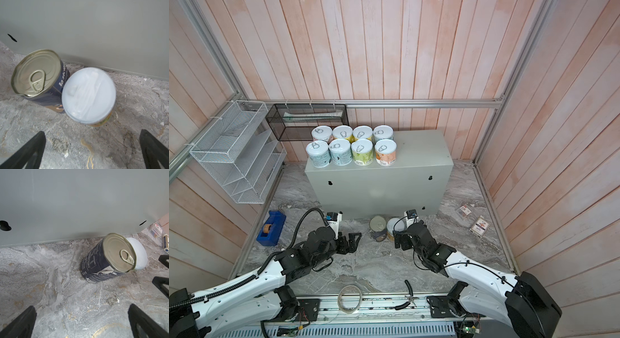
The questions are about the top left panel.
In the wrist cam view, is the white-lidded can at column 88, row 95 up or down from where the gripper points, and by how much? up 16 mm
How far must you still advance to be level with the white-lidded can at column 88, row 95? 42 mm
